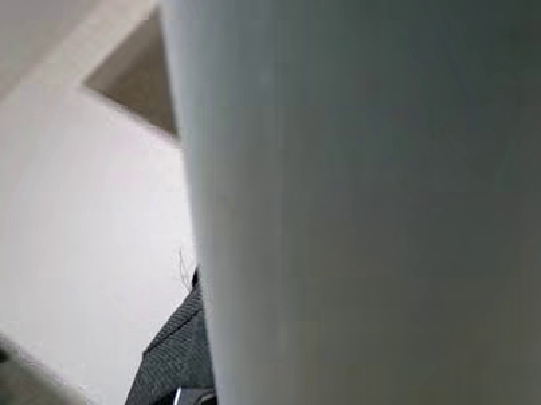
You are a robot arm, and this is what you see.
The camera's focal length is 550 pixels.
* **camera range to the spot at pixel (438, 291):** 0.05 m
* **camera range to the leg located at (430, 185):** 0.05 m
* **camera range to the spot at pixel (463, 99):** 0.04 m
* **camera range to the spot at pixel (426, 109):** 0.05 m
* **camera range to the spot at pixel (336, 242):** 0.05 m
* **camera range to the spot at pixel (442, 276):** 0.05 m
